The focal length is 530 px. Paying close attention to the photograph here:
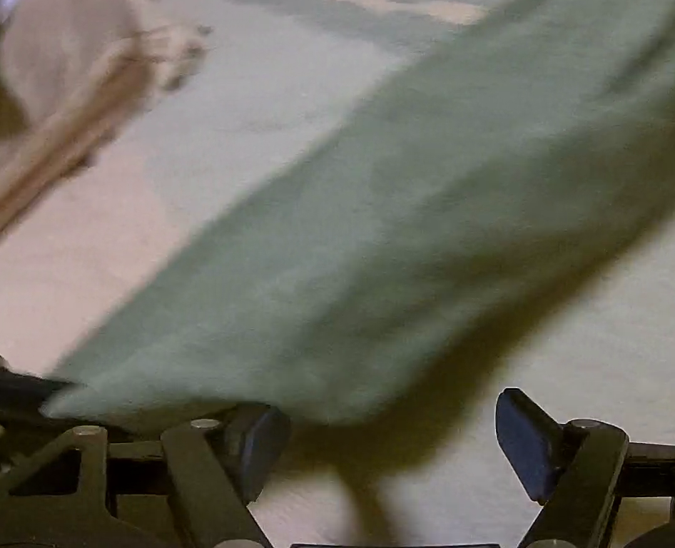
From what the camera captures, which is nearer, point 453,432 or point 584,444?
point 584,444

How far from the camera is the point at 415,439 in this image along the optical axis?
0.658 ft

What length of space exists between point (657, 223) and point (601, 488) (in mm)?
182

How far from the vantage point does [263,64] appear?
50.3 cm

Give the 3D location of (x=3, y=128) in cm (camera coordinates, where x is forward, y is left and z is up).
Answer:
(55.9, 42.3, 17.8)

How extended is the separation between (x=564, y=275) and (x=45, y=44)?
25.81 inches

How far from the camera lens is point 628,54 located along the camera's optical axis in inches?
8.12

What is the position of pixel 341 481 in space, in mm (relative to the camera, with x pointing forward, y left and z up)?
(202, -1, -82)

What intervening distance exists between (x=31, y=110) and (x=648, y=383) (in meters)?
0.676

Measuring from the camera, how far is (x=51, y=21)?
22.40 inches

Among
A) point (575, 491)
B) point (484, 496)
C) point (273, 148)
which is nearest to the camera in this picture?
point (575, 491)

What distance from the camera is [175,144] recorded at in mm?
483

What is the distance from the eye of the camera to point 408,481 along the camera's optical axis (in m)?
0.191

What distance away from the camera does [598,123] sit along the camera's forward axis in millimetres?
196

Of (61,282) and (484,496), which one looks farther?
(61,282)

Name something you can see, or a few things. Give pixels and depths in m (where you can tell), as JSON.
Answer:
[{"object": "pants", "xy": [468, 178]}, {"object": "beige garment", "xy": [61, 64], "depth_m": 0.562}]

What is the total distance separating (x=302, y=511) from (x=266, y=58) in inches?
17.36

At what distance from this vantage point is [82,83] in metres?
0.560
